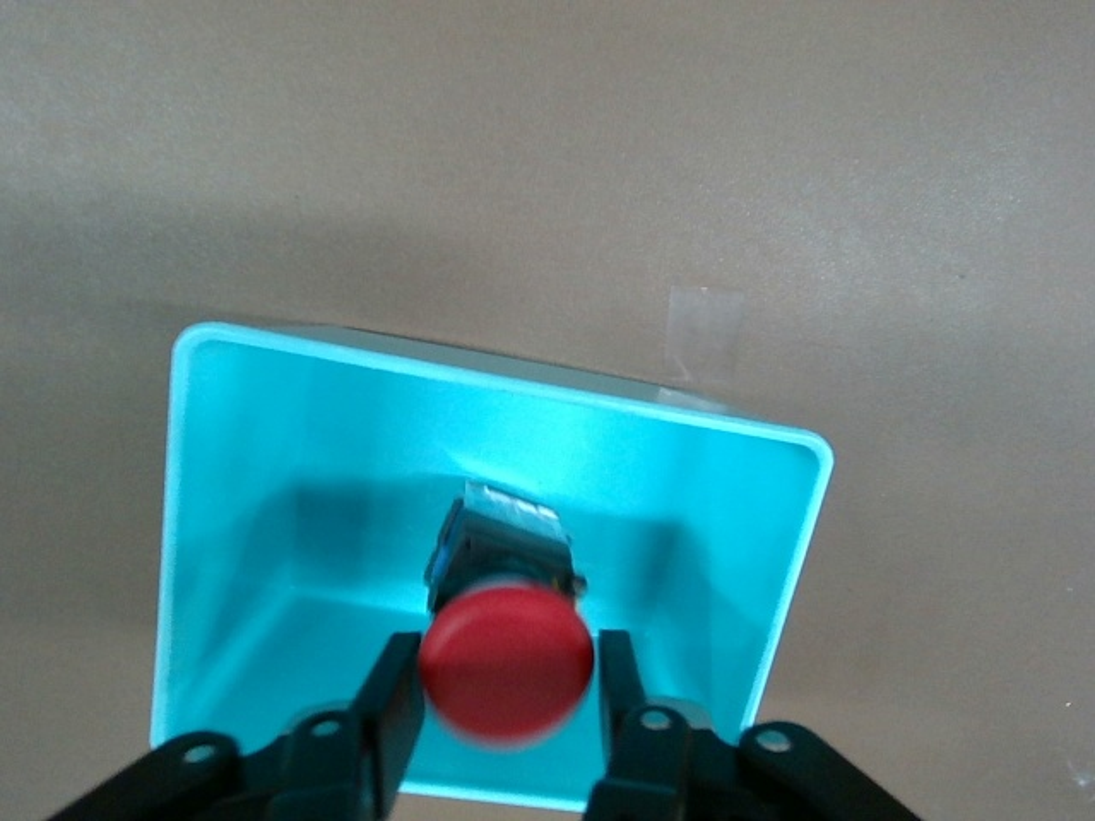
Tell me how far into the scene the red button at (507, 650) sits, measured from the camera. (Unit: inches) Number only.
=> 5.4
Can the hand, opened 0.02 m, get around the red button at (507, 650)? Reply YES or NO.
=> NO
